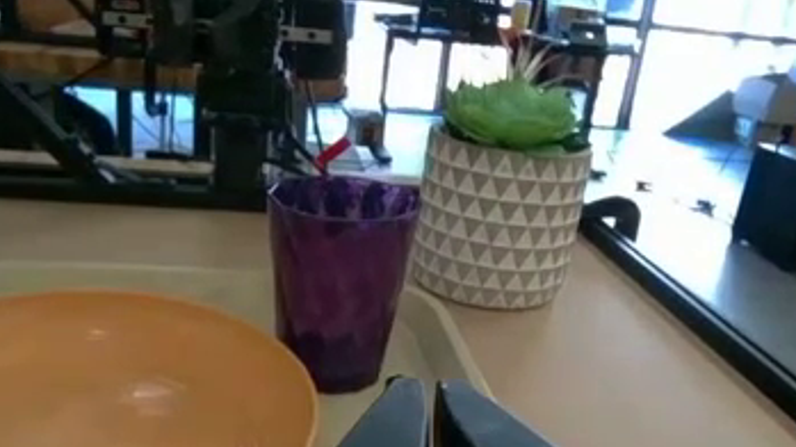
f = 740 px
> Scanning sideways across the image, starting from which edge, right or left, would the plate at [42, 432] turn up sooner? Return JSON.
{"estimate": "left"}
> If the frame stays fixed, which way must the picture move to put the plate at [42, 432] in the centre, left or right? Return JSON.
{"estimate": "right"}
